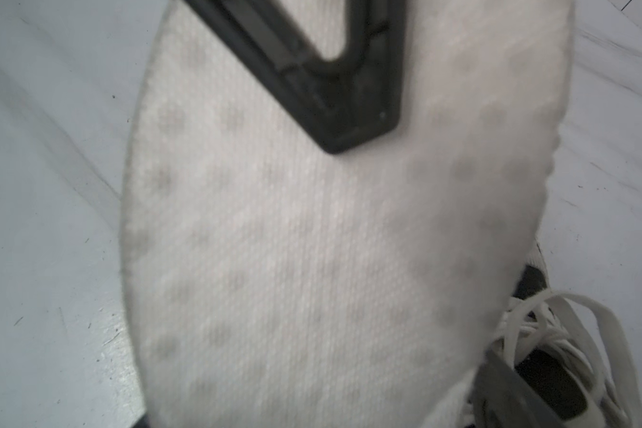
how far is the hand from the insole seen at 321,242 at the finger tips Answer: 0.054 m.
